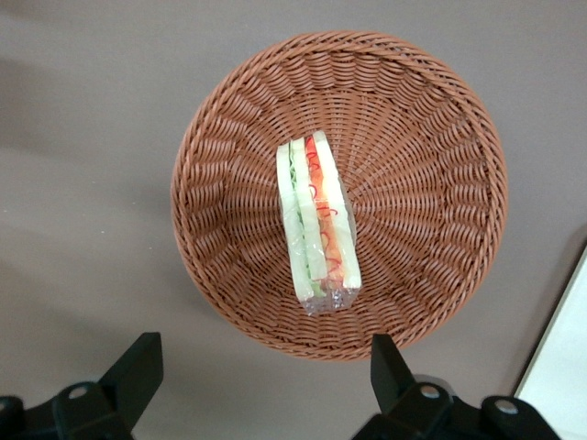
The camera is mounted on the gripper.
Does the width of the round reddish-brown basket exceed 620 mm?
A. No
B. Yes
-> A
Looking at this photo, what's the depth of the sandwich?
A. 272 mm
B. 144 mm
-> A
